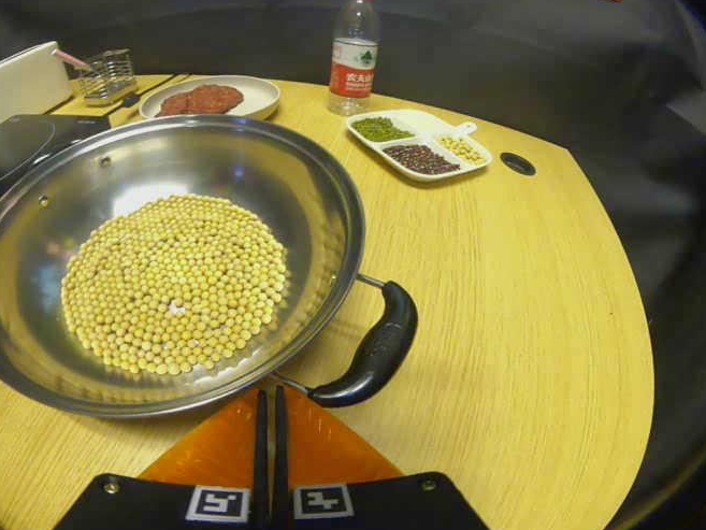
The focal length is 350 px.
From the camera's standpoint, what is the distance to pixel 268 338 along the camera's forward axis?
0.197m

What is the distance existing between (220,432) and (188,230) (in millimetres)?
190

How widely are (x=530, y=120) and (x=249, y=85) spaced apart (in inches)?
19.64

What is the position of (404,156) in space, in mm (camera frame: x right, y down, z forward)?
(64, -138, 376)

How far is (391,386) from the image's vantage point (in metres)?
0.208

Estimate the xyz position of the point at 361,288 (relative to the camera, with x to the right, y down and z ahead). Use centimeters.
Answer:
(0.7, 2.0, 25.8)

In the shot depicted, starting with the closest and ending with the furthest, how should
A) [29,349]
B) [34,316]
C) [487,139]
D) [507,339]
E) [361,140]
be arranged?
1. [29,349]
2. [34,316]
3. [507,339]
4. [361,140]
5. [487,139]

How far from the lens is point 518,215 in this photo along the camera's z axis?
0.354 m

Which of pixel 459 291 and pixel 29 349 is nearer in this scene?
pixel 29 349

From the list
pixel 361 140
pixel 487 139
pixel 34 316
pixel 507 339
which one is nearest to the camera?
pixel 34 316

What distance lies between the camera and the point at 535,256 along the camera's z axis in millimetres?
315

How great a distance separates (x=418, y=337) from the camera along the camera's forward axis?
0.238 meters

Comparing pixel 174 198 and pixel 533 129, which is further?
pixel 533 129

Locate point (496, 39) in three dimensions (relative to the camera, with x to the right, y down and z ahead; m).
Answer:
(0.275, -0.404, 0.418)

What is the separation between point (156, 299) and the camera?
200 millimetres

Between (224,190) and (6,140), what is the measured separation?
0.348 meters

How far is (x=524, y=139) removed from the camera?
1.684 feet

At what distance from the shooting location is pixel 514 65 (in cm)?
44.5

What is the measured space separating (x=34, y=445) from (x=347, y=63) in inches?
22.08

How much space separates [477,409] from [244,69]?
696 millimetres

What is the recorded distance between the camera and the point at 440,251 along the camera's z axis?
30.0 cm

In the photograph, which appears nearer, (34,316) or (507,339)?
(34,316)

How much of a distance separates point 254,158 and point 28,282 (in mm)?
210
